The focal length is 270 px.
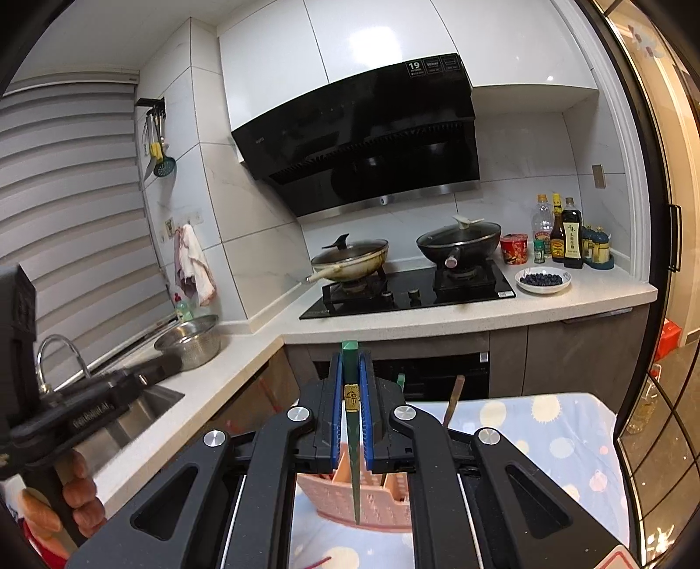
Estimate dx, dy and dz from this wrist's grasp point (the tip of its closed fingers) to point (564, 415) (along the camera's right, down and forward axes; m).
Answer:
(0.390, 0.186, 0.217)

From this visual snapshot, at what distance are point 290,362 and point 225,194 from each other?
67.8cm

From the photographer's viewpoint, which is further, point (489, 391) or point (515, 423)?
point (489, 391)

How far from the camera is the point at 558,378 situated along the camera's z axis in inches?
25.80

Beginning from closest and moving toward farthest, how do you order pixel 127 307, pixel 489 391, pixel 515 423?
pixel 515 423
pixel 489 391
pixel 127 307

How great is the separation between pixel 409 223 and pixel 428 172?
0.891ft

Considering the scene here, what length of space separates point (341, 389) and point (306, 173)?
3.759 feet

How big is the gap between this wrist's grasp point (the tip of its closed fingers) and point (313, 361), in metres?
0.833

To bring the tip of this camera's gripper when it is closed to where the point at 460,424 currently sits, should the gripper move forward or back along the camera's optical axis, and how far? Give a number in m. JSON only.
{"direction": "forward", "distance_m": 0.302}

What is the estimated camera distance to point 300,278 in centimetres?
134.3

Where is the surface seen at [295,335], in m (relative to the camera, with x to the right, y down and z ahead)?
(-0.186, 0.136, 0.888)

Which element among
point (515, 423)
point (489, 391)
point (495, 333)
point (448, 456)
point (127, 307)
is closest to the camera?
point (448, 456)

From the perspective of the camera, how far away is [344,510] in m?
0.276

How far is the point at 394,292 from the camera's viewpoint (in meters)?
1.015

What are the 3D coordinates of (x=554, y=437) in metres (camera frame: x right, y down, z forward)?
(0.349, 0.246, 0.318)

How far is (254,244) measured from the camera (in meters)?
1.036

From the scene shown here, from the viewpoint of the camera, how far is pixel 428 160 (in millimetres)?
968

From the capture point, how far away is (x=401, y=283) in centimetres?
109.7

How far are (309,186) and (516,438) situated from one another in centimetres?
118.4

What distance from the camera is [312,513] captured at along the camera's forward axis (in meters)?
0.322

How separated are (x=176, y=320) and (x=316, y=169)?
3.123ft

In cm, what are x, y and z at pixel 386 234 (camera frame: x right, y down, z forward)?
(16.4, -28.4, 127.0)

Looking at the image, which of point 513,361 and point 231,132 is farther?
point 231,132

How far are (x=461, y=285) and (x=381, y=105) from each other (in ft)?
2.196

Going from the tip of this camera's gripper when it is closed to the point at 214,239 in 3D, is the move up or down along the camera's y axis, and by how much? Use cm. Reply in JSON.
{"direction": "up", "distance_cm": 23.6}

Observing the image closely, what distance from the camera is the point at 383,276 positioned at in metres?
1.177
